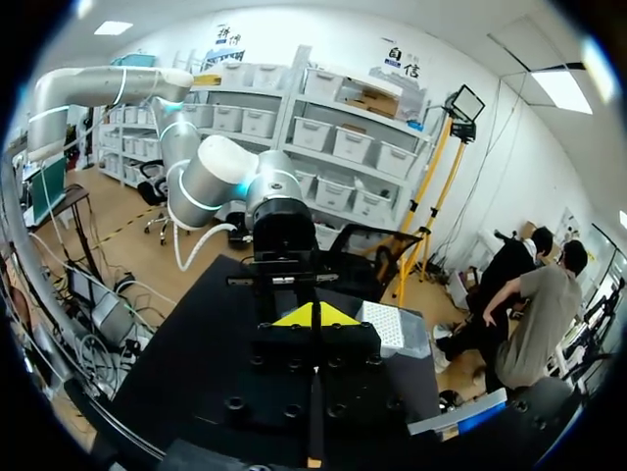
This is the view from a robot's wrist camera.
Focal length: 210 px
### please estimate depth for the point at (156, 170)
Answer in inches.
Maybe 69.0 inches.

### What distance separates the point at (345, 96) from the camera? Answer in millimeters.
I'd estimate 1626 millimeters.

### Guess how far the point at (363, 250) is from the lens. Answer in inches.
I'd estimate 40.8 inches.

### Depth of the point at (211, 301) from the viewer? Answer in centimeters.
Depth: 44.6 centimeters.

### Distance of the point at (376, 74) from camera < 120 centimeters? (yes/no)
no

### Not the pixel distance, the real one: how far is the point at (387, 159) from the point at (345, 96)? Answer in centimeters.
Close to 76.7 centimeters.

